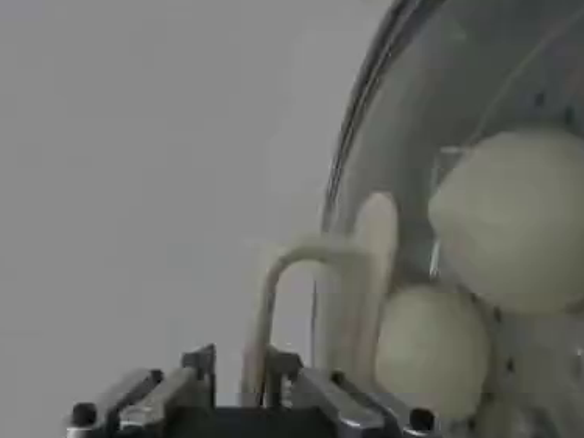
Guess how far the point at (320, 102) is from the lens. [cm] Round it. Looks like 55 cm.
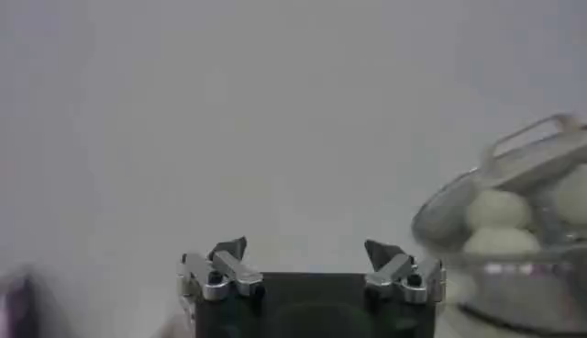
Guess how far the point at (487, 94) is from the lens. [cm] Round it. Looks like 64 cm.
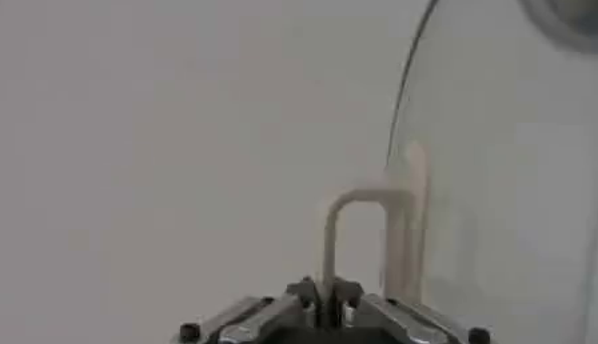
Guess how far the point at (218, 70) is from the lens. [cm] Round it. Looks like 51 cm.
